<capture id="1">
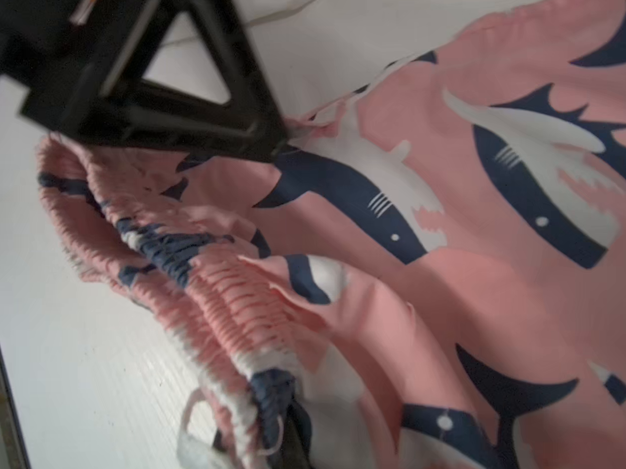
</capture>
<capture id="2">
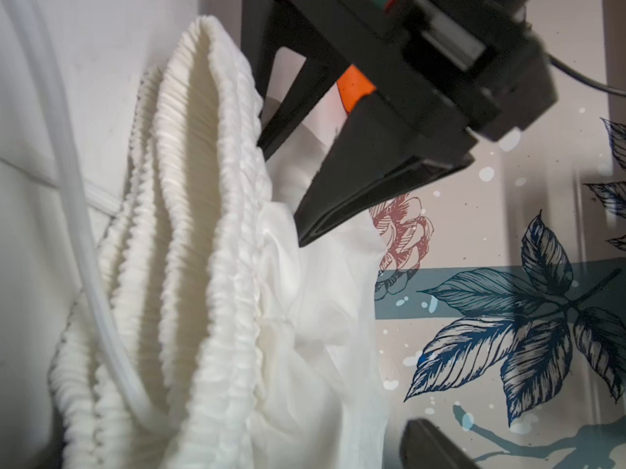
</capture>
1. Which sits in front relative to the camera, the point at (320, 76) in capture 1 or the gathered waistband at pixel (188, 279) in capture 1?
the gathered waistband at pixel (188, 279) in capture 1
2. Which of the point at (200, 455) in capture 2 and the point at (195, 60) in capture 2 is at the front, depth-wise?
the point at (200, 455) in capture 2
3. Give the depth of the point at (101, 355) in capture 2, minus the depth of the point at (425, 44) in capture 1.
-18.9 centimeters
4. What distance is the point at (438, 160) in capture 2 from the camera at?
12.2 centimeters
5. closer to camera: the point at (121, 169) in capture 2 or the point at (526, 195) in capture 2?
the point at (121, 169) in capture 2
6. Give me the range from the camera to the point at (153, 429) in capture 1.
17.6 centimeters
